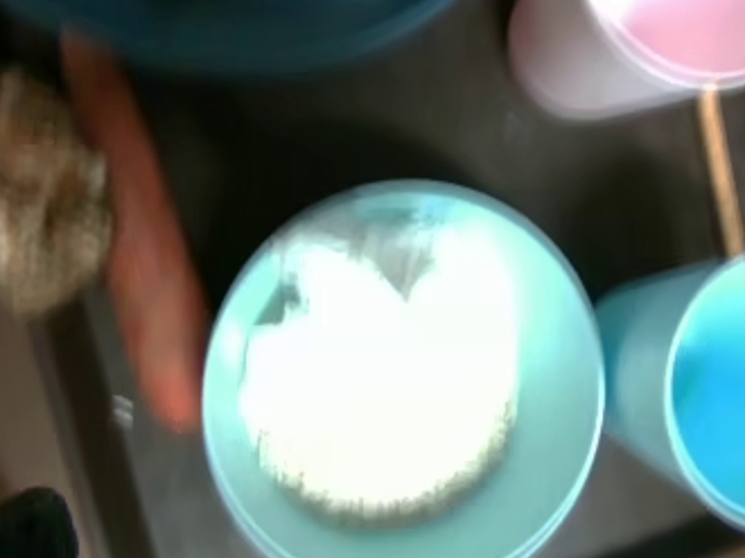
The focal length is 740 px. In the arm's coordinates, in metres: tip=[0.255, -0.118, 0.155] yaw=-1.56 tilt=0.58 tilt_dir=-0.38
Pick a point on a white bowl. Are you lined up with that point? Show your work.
White bowl: at (402, 387)
Where the gripper would land: (308, 399)
Offset right in the picture ≈ 0.032 m
Offset up in the picture ≈ 0.003 m
Picture right, in the arm's axes = (cos(yaw), sin(yaw)) = (cos(-1.56), sin(-1.56)) = (0.011, -1.000)
Picture up, in the arm's axes = (-sin(yaw), cos(yaw)) = (1.000, 0.011)
Move = offset right × picture right + offset up × picture up = 0.032 × (0.011, -1.000) + 0.003 × (1.000, 0.011) = (0.003, -0.032) m
New position = tip + move = (0.255, -0.118) + (0.003, -0.032) = (0.258, -0.150) m
Length of the move = √(0.003² + (-0.032)²) = 0.032 m
Lined up (within 0.02 m)? 0.032 ≥ 0.02, so no
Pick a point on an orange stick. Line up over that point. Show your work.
Orange stick: at (136, 251)
Where the gripper would land: (308, 399)
Offset right in the picture ≈ -0.053 m
Offset up in the picture ≈ 0.046 m
Picture right, in the arm's axes = (cos(yaw), sin(yaw)) = (cos(-1.56), sin(-1.56)) = (0.011, -1.000)
Picture up, in the arm's axes = (-sin(yaw), cos(yaw)) = (1.000, 0.011)
Move = offset right × picture right + offset up × picture up = -0.053 × (0.011, -1.000) + 0.046 × (1.000, 0.011) = (0.045, 0.054) m
New position = tip + move = (0.255, -0.118) + (0.045, 0.054) = (0.300, -0.064) m
Length of the move = √(0.045² + 0.054²) = 0.070 m
Lined up before moving (within 0.02 m)? 0.070 ≥ 0.02, so no
